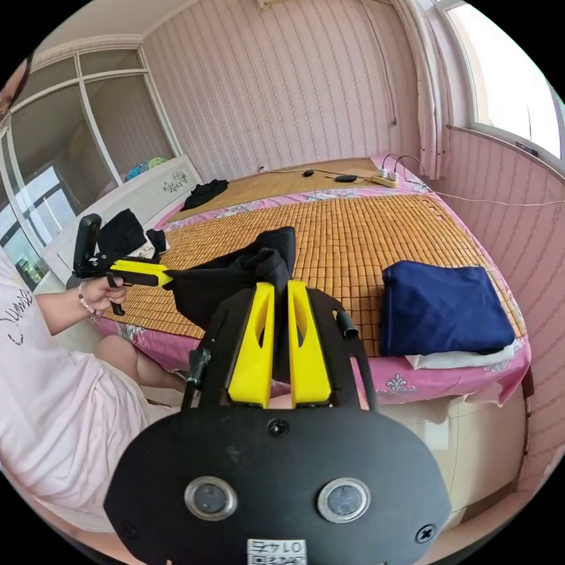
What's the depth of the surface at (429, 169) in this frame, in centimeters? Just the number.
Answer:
117.9
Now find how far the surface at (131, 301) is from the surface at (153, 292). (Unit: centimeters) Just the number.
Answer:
15.7
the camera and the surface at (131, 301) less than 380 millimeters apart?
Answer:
no
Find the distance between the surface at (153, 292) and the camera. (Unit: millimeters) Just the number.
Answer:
704
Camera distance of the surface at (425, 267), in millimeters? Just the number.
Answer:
351
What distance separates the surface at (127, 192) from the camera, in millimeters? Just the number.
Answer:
1148
